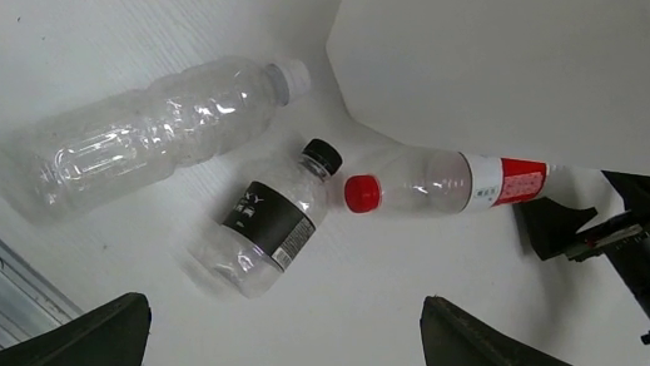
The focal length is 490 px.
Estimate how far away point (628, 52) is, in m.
0.174
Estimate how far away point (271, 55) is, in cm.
40.1
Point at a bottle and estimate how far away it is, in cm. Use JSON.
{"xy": [247, 251], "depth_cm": 36.3}
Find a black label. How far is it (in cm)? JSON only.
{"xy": [263, 217], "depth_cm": 36.2}
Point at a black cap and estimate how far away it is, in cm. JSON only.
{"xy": [318, 151], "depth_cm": 39.0}
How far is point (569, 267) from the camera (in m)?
0.586
